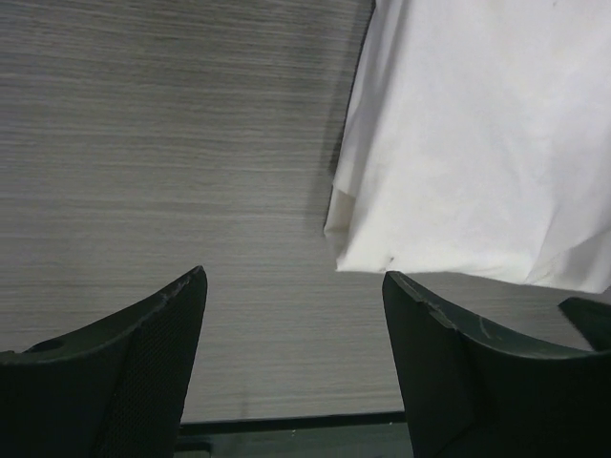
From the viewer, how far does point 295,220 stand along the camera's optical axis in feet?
0.923

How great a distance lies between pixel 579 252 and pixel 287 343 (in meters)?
0.246

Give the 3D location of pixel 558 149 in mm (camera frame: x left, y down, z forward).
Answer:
(-180, -58, 264)

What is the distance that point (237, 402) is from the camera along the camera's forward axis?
1.184ft

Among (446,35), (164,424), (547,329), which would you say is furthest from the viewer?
(547,329)

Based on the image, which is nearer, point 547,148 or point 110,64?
point 110,64

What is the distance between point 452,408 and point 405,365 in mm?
36

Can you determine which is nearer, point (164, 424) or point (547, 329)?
point (164, 424)

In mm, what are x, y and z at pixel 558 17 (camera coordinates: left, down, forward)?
(-157, -133, 231)

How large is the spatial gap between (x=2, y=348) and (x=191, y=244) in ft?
0.589

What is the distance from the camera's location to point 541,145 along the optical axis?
0.261 metres

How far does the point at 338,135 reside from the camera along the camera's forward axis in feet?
0.842

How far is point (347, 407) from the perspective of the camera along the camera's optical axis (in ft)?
1.268

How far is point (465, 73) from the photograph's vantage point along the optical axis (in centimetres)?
22.2

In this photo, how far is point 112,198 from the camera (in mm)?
255

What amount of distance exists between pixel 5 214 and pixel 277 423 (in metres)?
0.303

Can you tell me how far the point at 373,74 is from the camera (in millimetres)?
230
